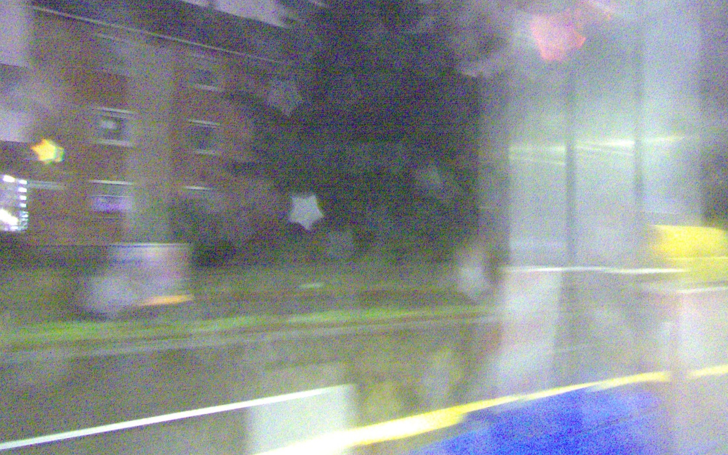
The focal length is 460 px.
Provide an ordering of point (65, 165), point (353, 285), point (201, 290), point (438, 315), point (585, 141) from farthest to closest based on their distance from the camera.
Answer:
point (65, 165) > point (353, 285) > point (201, 290) > point (438, 315) > point (585, 141)

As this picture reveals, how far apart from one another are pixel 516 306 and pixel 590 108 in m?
1.45

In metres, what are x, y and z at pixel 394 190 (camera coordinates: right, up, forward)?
(0.94, 1.08, 14.01)

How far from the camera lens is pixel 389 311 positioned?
7.92m

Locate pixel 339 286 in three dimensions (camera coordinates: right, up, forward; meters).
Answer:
(-0.59, -1.36, 11.06)

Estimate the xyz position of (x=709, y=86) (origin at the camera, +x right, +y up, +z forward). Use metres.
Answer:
(1.66, 0.65, 2.14)

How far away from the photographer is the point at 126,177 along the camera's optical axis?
1906 cm

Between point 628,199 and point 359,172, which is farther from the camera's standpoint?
point 359,172

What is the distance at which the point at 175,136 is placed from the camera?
19.9 meters

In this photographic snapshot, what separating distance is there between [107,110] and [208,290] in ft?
40.9

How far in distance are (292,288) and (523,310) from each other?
782 centimetres

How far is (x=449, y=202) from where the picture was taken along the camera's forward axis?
1191 cm

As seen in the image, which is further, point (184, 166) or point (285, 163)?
point (184, 166)

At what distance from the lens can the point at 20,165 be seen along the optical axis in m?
17.5

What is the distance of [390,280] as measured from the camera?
11.9 metres

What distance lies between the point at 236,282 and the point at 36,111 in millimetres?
12651

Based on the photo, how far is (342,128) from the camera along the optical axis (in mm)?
14053

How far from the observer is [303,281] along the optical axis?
36.8ft

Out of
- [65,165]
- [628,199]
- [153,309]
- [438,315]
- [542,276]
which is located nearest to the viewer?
[628,199]

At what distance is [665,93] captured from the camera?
97.4 inches

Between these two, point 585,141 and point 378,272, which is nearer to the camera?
point 585,141

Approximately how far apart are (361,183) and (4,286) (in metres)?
8.49

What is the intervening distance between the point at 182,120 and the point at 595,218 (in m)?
20.1
